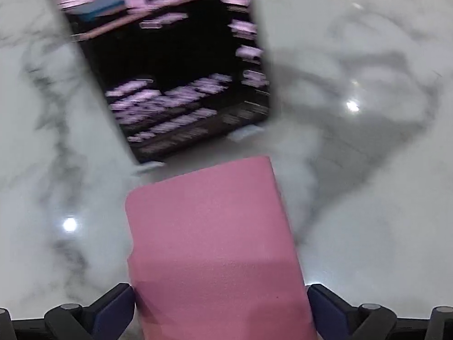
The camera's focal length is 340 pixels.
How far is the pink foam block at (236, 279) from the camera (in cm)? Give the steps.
True size ≈ 6.8 cm
Endpoints: (139, 304), (298, 264)
Apparent size = √((298 − 139)² + (304 − 264)²) = 164 px
Distance = focal length × true size / apparent size = 340 × 6.8 / 164 = 14.1 cm
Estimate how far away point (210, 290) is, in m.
0.13
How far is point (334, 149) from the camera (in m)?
0.18
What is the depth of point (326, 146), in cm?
18.4
